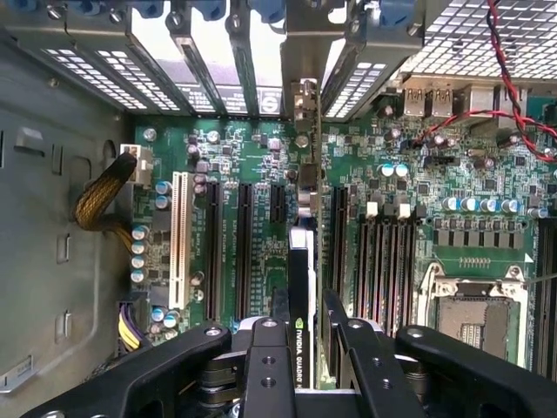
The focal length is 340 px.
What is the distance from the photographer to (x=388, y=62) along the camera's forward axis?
5.19 inches

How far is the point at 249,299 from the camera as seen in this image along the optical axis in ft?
0.745

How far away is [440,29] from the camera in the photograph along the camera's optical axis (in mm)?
143

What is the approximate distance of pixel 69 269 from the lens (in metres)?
0.171

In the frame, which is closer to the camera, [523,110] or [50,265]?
[50,265]

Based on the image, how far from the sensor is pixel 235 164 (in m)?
0.227

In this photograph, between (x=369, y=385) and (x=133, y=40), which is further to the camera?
(x=133, y=40)

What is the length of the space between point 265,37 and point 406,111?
12.4cm

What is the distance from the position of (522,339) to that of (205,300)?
21.8 cm

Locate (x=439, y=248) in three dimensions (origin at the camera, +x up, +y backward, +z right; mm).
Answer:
(-24, -230, 109)

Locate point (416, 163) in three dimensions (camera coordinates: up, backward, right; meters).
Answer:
(0.033, -0.229, 0.093)

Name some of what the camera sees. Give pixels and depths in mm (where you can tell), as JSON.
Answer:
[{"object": "gpu", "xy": [300, 304]}, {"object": "large green motherboard", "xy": [253, 174], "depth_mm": 227}]

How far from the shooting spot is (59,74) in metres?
0.157

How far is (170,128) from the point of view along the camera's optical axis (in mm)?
226

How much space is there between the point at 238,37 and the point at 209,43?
0.012 m

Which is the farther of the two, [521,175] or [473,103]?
[521,175]

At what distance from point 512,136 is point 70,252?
10.68 inches

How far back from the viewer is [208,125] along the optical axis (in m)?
0.227
